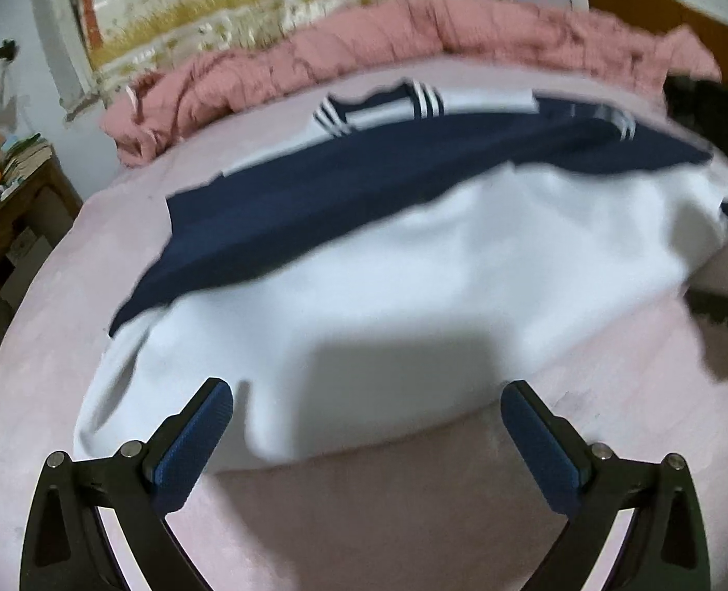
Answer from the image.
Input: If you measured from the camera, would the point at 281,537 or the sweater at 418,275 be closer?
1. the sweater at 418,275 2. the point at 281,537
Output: 2
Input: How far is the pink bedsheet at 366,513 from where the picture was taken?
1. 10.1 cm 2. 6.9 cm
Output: 1
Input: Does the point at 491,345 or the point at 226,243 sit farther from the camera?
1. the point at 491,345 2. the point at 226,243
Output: 2
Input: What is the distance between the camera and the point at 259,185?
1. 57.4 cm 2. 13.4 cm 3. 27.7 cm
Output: 3
